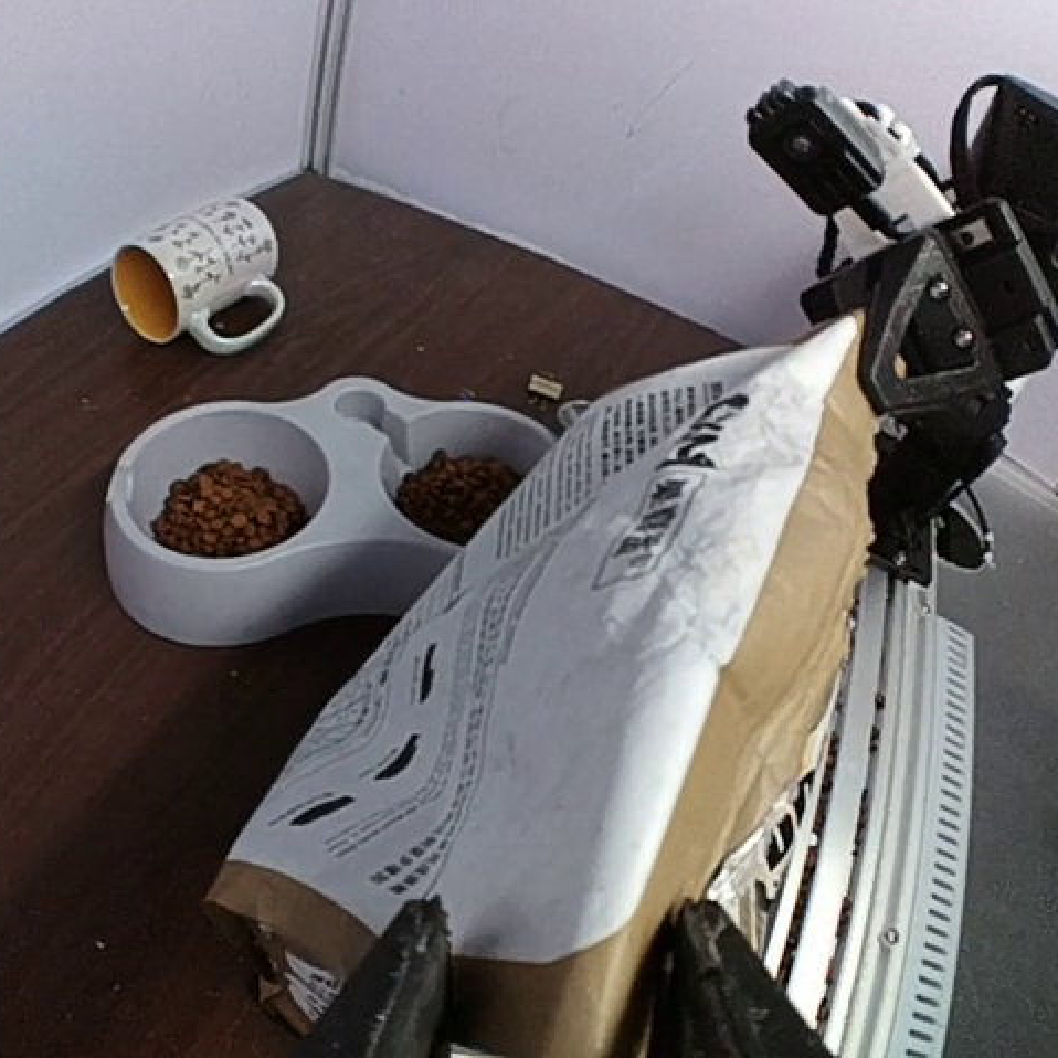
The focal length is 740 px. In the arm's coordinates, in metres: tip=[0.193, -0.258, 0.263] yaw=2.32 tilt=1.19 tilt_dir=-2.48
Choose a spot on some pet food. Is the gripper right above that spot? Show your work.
Pet food: pixel (228, 509)
Spot straight below the gripper: (562, 936)
Offset right in the image ≈ -0.148 m
Offset up in the image ≈ 0.269 m
Image right, in the arm's axes = (cos(yaw), sin(yaw)) = (cos(2.32), sin(2.32)) = (-0.681, 0.732)
Image up, in the arm's axes = (-sin(yaw), cos(yaw)) = (-0.732, -0.681)
Move = offset right × image right + offset up × image up = -0.148 × (-0.681, 0.732) + 0.269 × (-0.732, -0.681) = (-0.096, -0.292) m
Goal = tip + move = (0.193, -0.258) + (-0.096, -0.292) = (0.097, -0.550) m
Length of the move = √((-0.096)² + (-0.292)²) = 0.307 m
Lined up (within 0.02 m)? 0.307 ≥ 0.02, so no
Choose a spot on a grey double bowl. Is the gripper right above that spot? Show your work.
Grey double bowl: pixel (303, 595)
Spot straight below the gripper: (562, 936)
Offset right in the image ≈ -0.090 m
Offset up in the image ≈ 0.223 m
Image right, in the arm's axes = (cos(yaw), sin(yaw)) = (cos(2.32), sin(2.32)) = (-0.681, 0.732)
Image up, in the arm's axes = (-sin(yaw), cos(yaw)) = (-0.732, -0.681)
Move = offset right × image right + offset up × image up = -0.090 × (-0.681, 0.732) + 0.223 × (-0.732, -0.681) = (-0.102, -0.218) m
Goal = tip + move = (0.193, -0.258) + (-0.102, -0.218) = (0.091, -0.476) m
Length of the move = √((-0.102)² + (-0.218)²) = 0.241 m
Lined up (within 0.02 m)? 0.241 ≥ 0.02, so no
